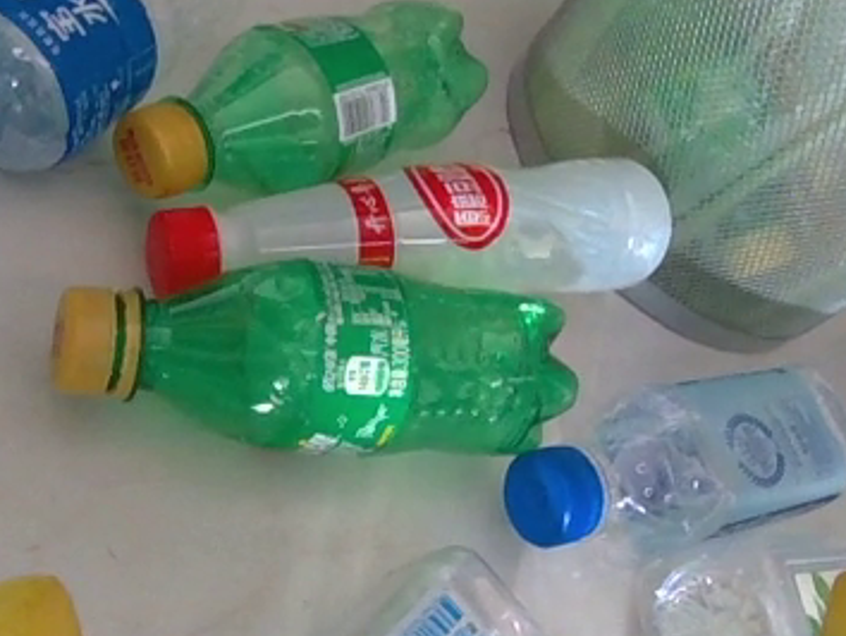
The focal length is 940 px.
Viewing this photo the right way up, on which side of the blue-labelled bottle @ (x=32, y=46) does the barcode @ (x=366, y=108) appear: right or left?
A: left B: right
B
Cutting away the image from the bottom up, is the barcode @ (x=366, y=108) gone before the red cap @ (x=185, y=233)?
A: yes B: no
B
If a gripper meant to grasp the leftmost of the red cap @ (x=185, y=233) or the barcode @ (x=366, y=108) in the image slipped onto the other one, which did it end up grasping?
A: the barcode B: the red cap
A
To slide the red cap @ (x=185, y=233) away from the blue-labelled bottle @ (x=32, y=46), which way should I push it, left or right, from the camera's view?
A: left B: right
B
